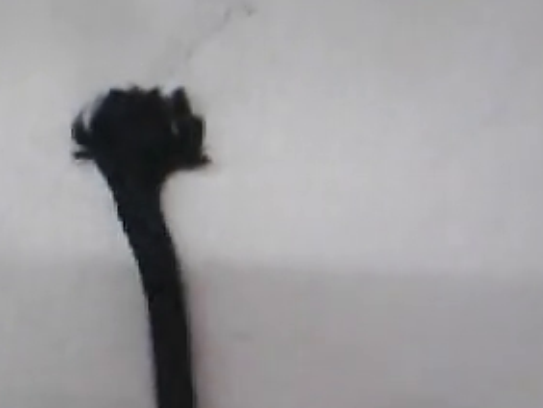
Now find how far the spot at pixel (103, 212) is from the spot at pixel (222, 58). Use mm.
36 mm
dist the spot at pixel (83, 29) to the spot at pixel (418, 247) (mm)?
73 mm
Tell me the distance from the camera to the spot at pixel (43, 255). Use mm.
172 mm
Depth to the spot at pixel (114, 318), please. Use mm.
173 mm
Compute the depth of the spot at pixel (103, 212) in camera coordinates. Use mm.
173 mm
